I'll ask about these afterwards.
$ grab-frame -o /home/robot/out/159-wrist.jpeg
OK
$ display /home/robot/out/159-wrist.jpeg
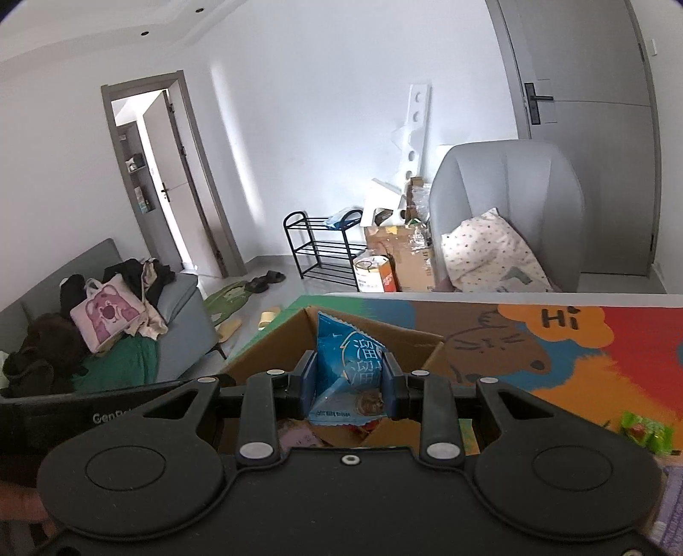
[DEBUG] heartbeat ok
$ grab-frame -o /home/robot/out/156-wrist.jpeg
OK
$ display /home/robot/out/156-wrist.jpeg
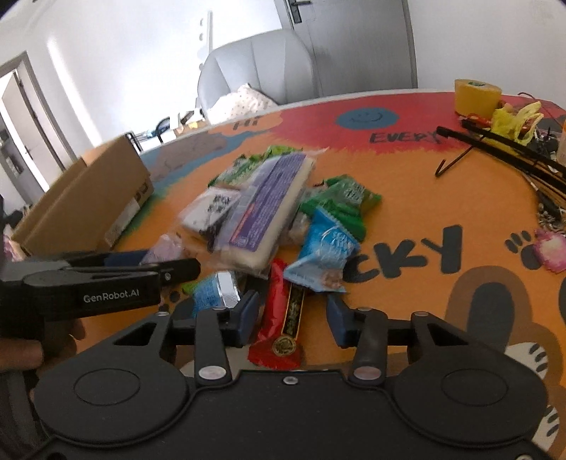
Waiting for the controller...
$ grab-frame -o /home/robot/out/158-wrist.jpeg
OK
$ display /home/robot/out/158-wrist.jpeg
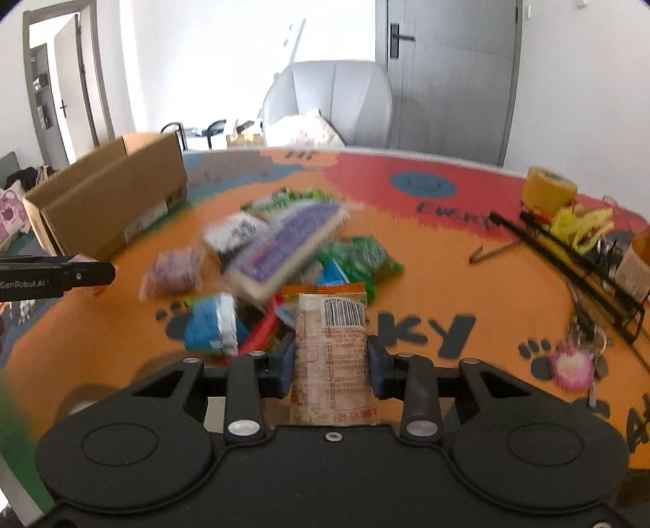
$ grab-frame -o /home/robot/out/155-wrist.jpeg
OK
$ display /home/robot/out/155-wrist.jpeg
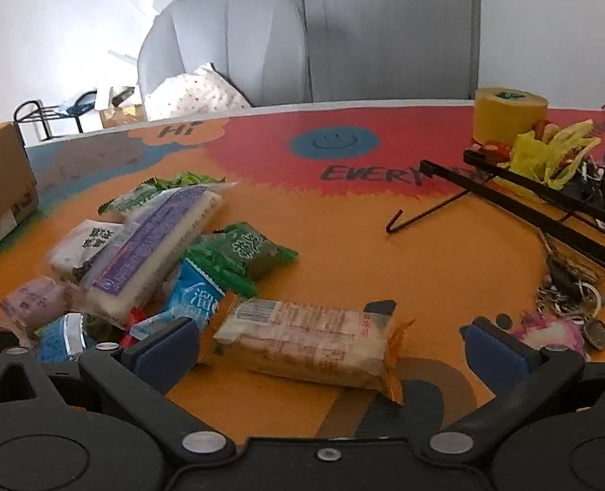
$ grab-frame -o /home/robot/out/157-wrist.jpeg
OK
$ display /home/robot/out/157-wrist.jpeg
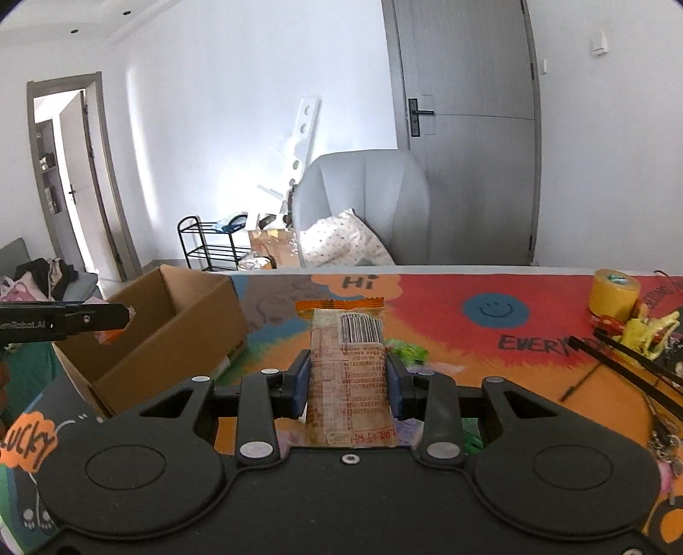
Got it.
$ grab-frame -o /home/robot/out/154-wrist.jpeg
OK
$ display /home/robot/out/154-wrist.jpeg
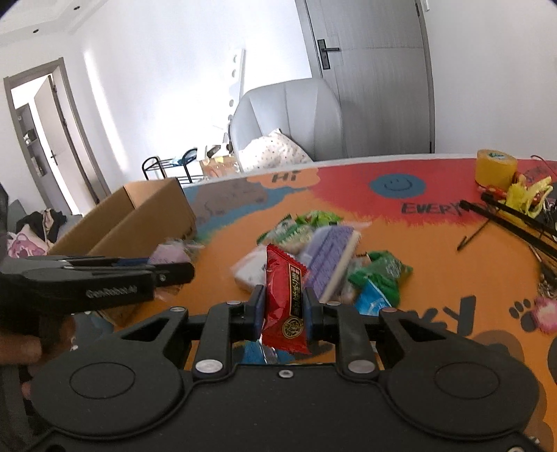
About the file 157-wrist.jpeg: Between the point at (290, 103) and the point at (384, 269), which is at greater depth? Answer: The point at (290, 103).
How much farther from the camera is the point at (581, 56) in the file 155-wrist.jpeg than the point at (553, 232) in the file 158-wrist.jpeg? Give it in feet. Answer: 1.7 ft.
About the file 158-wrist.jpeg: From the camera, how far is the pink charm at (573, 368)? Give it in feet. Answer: About 0.6 ft.
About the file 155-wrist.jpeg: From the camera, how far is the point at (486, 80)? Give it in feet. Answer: About 5.4 ft.
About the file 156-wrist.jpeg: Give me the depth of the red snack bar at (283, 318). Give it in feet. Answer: About 0.4 ft.
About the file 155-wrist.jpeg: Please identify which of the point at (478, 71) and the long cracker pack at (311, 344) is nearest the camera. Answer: The long cracker pack at (311, 344).
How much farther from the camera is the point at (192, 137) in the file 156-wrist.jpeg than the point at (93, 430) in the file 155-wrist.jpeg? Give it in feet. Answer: 1.4 ft.
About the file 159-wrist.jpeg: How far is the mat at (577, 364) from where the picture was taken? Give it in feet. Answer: About 0.9 ft.
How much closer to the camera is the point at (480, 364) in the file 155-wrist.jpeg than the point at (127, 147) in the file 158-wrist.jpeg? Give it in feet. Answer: 0.9 ft.
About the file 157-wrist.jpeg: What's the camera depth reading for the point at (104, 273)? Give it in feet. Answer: About 8.7 ft.
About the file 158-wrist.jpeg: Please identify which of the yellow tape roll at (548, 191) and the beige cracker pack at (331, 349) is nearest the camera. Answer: The beige cracker pack.
